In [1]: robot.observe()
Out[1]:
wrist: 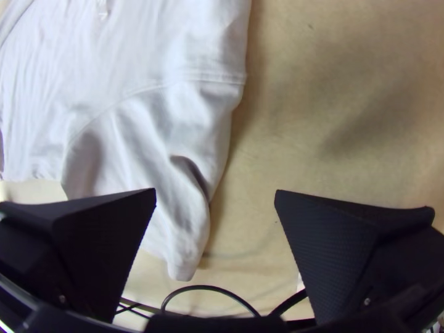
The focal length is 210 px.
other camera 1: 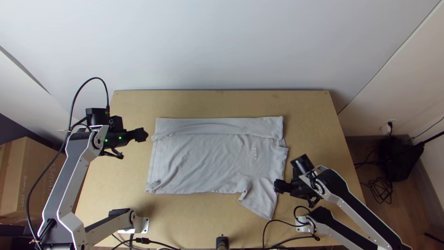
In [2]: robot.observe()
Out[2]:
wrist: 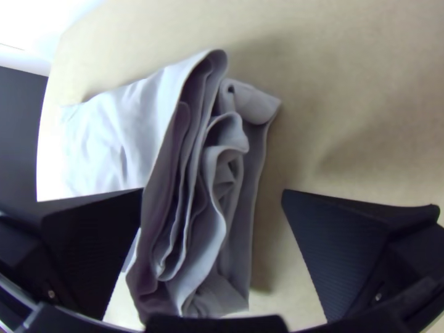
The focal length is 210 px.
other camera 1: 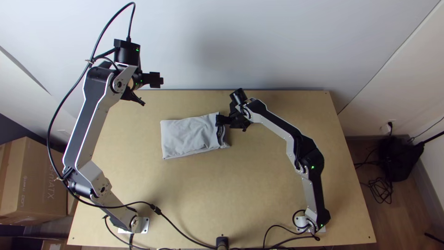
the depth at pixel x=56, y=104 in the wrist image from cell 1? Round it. 7 inches
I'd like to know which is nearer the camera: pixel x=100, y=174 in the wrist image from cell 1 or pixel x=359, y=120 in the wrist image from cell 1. pixel x=359, y=120 in the wrist image from cell 1
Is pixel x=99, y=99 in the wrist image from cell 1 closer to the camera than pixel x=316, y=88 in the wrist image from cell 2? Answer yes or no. no
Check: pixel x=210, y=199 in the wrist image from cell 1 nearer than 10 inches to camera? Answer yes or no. yes
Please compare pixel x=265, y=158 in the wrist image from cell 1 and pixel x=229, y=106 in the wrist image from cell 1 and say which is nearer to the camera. pixel x=229, y=106 in the wrist image from cell 1
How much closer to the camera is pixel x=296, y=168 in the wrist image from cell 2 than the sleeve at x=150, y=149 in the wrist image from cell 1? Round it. 1 inch
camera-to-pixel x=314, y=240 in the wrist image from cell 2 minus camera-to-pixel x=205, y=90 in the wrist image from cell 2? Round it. -1 inch
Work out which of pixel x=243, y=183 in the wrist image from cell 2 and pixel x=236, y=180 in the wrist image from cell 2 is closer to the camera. pixel x=236, y=180 in the wrist image from cell 2
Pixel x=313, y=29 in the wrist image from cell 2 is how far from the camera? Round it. 5 inches
